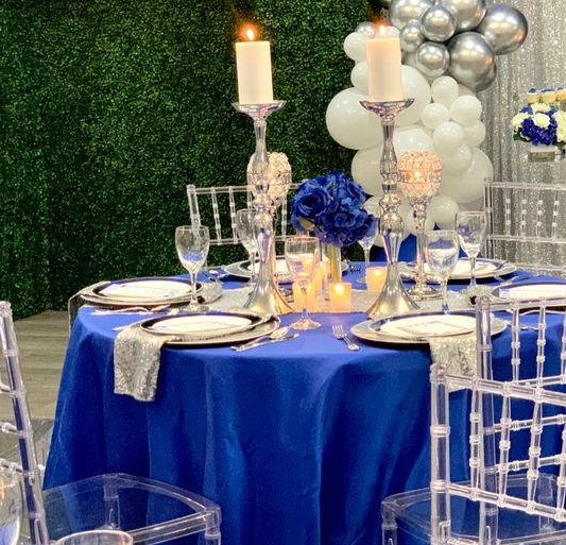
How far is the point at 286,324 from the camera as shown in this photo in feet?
9.86

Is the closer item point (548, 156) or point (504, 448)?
point (504, 448)

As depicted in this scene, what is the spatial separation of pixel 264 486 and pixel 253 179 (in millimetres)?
806

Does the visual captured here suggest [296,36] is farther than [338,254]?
Yes

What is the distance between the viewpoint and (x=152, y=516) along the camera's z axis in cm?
275

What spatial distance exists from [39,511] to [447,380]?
1.08 m

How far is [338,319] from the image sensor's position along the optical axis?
3.07 metres

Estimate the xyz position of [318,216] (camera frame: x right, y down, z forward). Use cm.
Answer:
(9, -14, 303)

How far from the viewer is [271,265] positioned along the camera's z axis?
318cm

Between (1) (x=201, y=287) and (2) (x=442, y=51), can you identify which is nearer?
(1) (x=201, y=287)

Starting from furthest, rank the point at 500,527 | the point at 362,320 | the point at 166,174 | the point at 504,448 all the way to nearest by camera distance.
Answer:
the point at 166,174 > the point at 362,320 > the point at 500,527 > the point at 504,448

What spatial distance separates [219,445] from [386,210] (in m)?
0.71

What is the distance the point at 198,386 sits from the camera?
2791 millimetres

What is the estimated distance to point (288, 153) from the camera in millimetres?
6536

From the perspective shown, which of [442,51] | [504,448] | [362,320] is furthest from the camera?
[442,51]

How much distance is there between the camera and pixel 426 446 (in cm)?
279

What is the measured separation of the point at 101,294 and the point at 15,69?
13.1 ft

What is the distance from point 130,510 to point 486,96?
458 cm

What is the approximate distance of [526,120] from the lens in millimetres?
6070

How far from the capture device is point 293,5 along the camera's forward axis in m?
6.41

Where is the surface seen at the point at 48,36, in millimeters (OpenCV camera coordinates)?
(-1397, -1403, 7177)

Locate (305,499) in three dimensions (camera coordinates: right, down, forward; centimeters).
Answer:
(5, 51, 271)

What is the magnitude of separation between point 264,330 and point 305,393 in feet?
0.82
